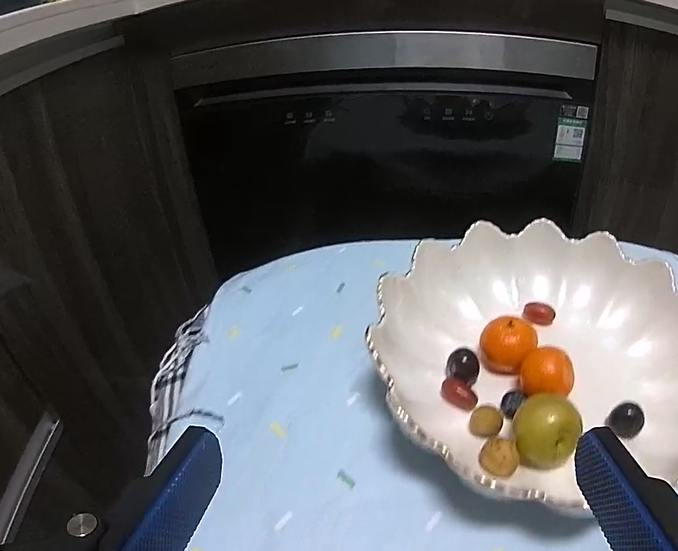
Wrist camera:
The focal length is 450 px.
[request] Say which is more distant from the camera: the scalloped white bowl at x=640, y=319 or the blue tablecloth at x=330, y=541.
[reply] the scalloped white bowl
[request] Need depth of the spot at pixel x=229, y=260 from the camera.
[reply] approximately 0.759 m
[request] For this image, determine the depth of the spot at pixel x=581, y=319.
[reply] approximately 0.365 m
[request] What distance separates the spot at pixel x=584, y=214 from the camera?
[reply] approximately 0.611 m
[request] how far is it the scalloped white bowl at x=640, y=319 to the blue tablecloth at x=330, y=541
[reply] approximately 0.314 m
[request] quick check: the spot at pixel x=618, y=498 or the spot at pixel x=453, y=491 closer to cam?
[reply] the spot at pixel x=618, y=498
